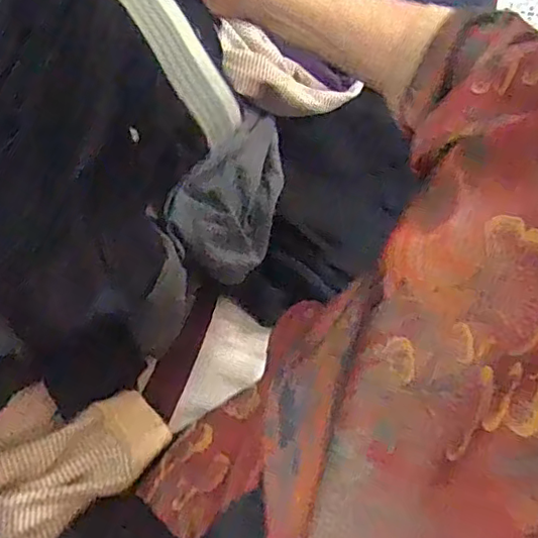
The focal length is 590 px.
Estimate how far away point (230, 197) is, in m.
0.606
